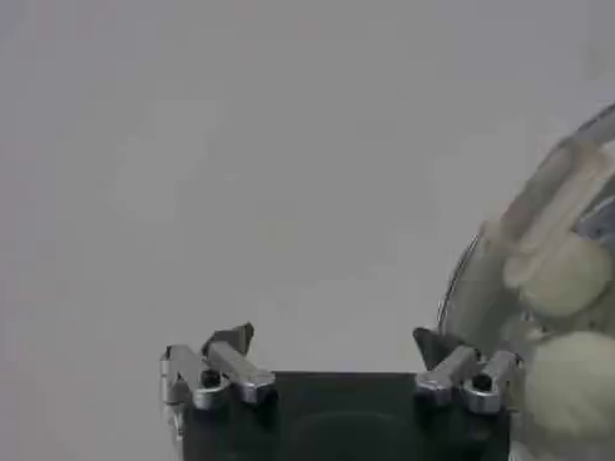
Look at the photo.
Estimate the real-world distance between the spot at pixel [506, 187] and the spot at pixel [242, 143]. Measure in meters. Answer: Going straight from the spot at pixel [506, 187] to the spot at pixel [242, 143] covers 0.401m.
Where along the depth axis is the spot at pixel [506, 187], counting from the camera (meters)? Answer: Measured from the camera, the spot at pixel [506, 187] is 0.621m away.
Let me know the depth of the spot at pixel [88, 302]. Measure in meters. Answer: The distance from the camera to the spot at pixel [88, 302] is 0.610m.
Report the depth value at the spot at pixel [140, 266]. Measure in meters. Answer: The spot at pixel [140, 266] appears at a camera distance of 0.607m.
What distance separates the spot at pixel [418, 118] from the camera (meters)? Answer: The distance between the camera and the spot at pixel [418, 118] comes out to 0.603m.
